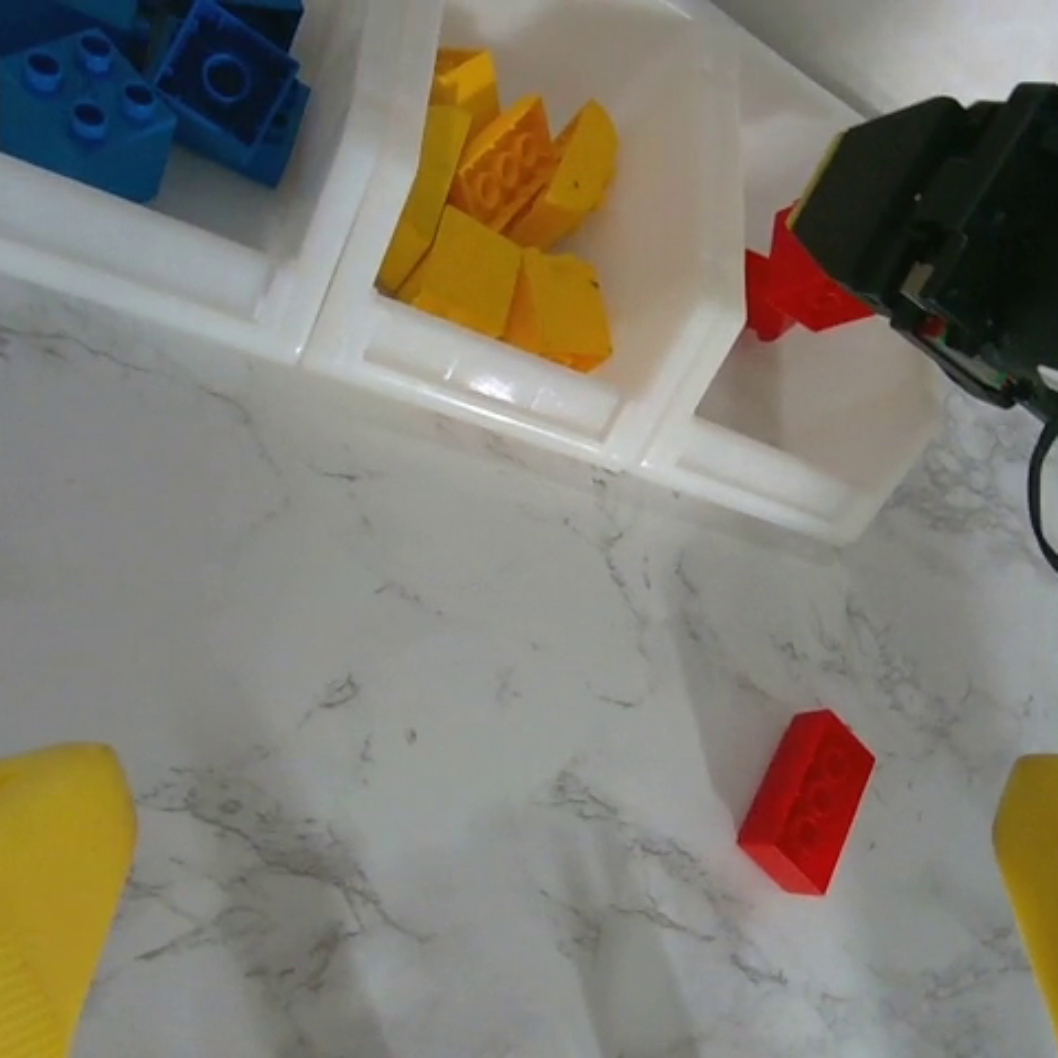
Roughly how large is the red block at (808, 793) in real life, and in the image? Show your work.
Real span ≈ 6.6 cm
Opposite edges: (776, 880), (837, 719)
Apparent span = √((837 − 776)² + (880 − 719)²) = 172 px
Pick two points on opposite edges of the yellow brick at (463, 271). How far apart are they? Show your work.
Real span ≈ 3.2 cm
Opposite edges: (427, 253), (512, 295)
Apparent span = √((512 − 427)² + (295 − 253)²) = 95 px
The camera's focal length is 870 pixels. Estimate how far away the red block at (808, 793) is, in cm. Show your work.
Depth = focal length × real span ÷ apparent span = 870 × 6.6 ÷ 172 = 33.4 cm
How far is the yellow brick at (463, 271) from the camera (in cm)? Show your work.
Depth = focal length × real span ÷ apparent span = 870 × 3.2 ÷ 95 = 29.3 cm
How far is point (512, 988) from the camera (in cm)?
26.8
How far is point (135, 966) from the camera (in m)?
0.22
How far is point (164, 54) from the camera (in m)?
0.25
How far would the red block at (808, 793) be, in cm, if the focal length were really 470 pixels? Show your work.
Depth = focal length × real span ÷ apparent span = 470 × 6.6 ÷ 172 = 18.0 cm
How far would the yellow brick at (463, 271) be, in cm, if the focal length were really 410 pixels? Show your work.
Depth = focal length × real span ÷ apparent span = 410 × 3.2 ÷ 95 = 13.8 cm
